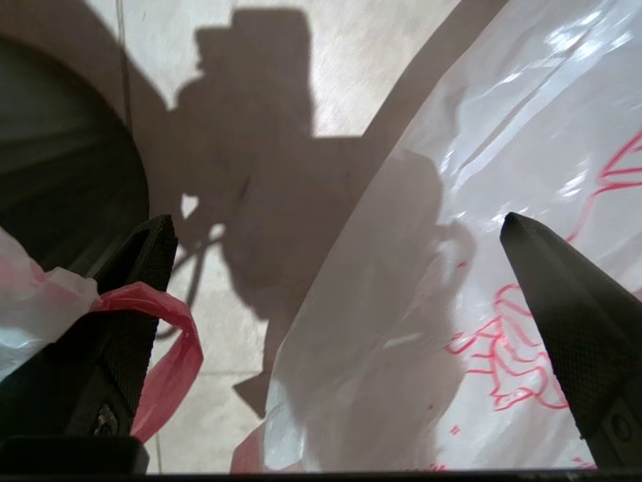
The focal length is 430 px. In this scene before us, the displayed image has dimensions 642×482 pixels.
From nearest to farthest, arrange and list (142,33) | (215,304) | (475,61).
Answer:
(475,61), (142,33), (215,304)

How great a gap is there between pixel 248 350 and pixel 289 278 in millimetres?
71

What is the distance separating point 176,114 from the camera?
0.259m

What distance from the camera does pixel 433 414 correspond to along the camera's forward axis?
0.285 m

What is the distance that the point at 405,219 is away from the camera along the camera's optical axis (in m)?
0.215

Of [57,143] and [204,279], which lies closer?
[57,143]

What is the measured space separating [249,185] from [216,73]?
7.1cm

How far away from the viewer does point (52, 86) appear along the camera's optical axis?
0.778ft

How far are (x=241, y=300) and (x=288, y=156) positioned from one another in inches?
4.56

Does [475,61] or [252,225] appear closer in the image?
[475,61]

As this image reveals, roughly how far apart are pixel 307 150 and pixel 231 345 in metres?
0.163

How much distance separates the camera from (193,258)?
0.981 ft

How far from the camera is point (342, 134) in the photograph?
274 millimetres

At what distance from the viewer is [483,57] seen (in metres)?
0.183

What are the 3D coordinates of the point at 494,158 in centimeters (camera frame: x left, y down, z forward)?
(-8.0, -3.8, 19.9)

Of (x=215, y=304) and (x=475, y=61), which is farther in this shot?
(x=215, y=304)

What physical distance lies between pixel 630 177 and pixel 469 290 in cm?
10.0

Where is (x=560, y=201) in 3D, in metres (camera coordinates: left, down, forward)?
(-0.125, -0.021, 0.226)

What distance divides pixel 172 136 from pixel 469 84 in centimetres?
17.5

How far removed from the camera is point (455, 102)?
7.45 inches

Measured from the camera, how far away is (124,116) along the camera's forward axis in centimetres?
25.7

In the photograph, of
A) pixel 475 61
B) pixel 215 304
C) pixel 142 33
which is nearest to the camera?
pixel 475 61

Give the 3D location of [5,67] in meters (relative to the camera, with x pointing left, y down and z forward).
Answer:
(0.172, -0.094, 0.224)
